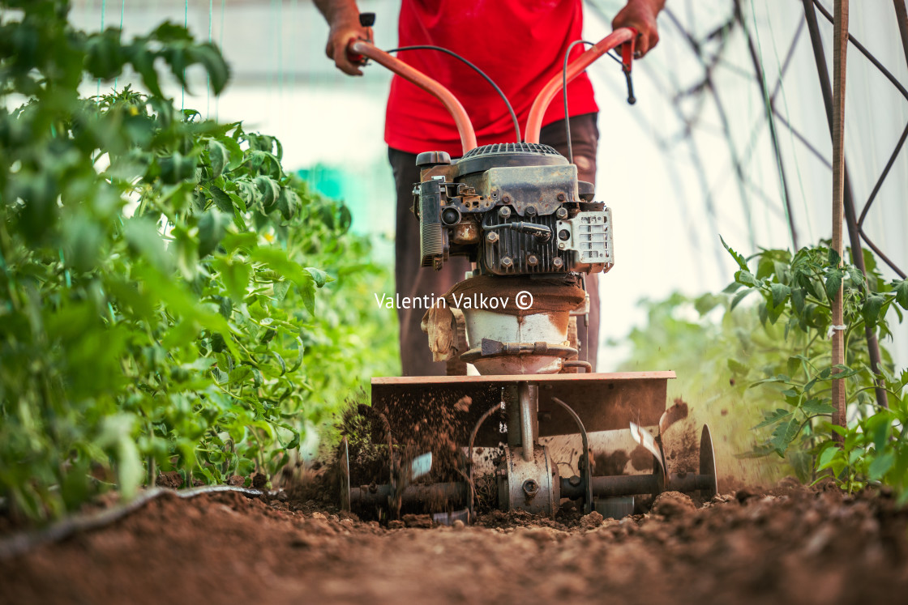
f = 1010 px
What's the straight distance from the metal engine cover at <511, 212> over to the dark trousers at <460, 266> (m)? Round it. Just the number.
=> 0.7
Tell me the distance from the viewpoint to the metal engine cover at <511, 212>. Report lengths in m. Round it. Just the number.
=> 1.9
Work out how far the dark trousers at <460, 266> is from the camera's viewpoint. Report lengths in m. Round it. Just the number.
=> 2.6
Measured from the camera, is the point at <754, 220> farther than the rusty metal part at <554, 421>?
=> yes
Estimate the camera's range to the point at <539, 212>. Report lengths in m. Round it. Just the number.
=> 1.9
Based on this photo, what's the distance between the machine cultivator at <514, 338> and the rusty metal part at <554, 421> (m)? Round it. Just the number.
=> 0.2
How far is the machine cultivator at <514, 338> from where the picture was taken (m)? Round it. Just the number.
=> 2.0
